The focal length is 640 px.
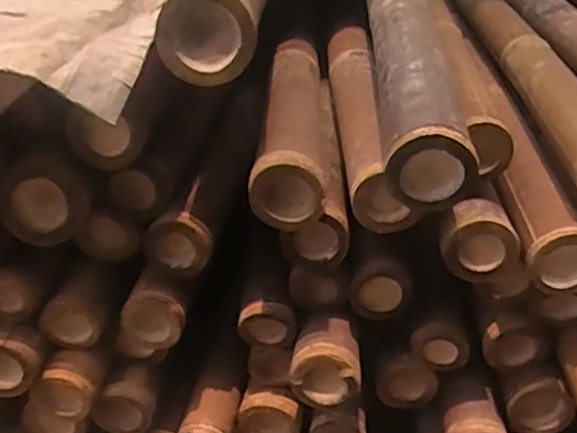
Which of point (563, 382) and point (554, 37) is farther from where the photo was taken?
point (554, 37)

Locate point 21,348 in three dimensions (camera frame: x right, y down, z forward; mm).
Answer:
(-303, 151, 738)

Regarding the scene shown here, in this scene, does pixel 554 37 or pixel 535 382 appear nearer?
pixel 535 382

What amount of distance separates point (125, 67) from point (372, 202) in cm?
26.8

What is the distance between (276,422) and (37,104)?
48.2 centimetres

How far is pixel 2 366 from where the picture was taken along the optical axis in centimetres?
73.6

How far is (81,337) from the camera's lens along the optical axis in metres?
0.77

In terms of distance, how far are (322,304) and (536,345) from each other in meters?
0.27

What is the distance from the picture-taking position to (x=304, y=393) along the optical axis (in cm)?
75.2

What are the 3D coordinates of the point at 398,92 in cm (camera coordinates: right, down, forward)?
(10.5, -11.8, 60.7)

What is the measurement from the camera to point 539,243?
639mm

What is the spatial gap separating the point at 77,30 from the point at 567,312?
2.056 ft

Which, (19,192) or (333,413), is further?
(333,413)

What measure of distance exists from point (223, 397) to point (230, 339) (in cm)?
10.4

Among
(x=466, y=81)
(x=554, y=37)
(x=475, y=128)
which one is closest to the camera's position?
(x=475, y=128)

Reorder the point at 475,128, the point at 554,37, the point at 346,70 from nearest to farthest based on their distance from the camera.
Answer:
1. the point at 475,128
2. the point at 346,70
3. the point at 554,37

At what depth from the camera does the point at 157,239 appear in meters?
0.72

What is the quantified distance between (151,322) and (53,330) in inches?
4.45

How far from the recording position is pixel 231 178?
84.3cm

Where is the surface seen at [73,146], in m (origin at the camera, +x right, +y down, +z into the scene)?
(-0.221, -0.072, 0.665)

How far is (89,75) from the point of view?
56.8 centimetres

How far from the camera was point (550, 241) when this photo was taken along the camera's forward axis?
63.2cm

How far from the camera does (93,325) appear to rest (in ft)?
2.54
